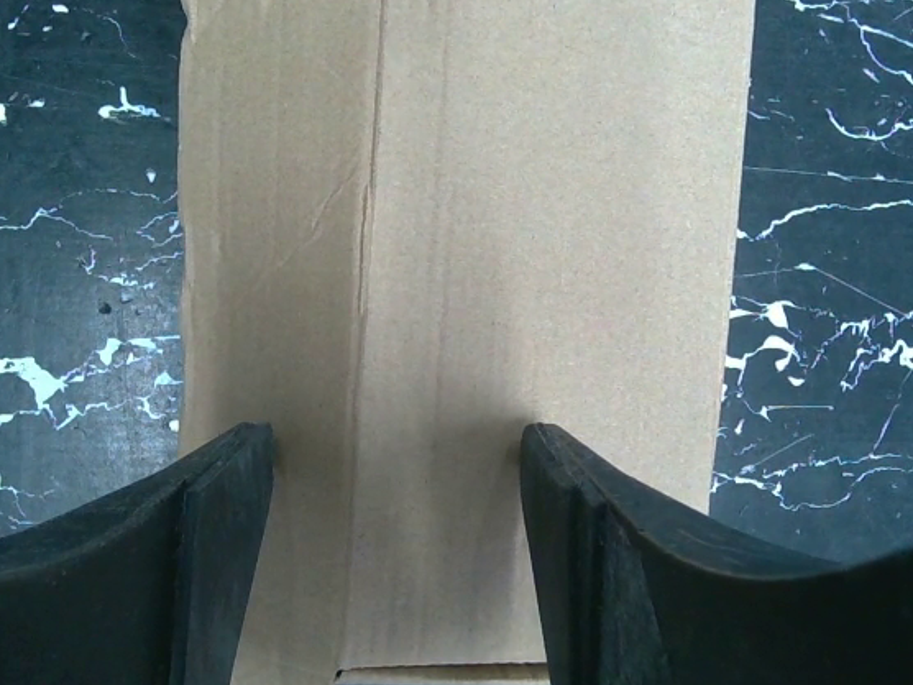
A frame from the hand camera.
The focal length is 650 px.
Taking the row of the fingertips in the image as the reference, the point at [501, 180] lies above it.
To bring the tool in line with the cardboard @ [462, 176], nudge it right.
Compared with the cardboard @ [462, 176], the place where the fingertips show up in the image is lower.
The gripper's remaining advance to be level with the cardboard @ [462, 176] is 43 mm.
